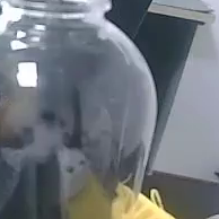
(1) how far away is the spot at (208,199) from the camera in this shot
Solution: Estimated at 0.47 m.
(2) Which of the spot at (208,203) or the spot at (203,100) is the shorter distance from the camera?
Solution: That would be the spot at (208,203).
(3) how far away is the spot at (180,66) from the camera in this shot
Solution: It's 1.59 m away.
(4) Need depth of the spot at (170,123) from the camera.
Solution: Around 1.74 m.
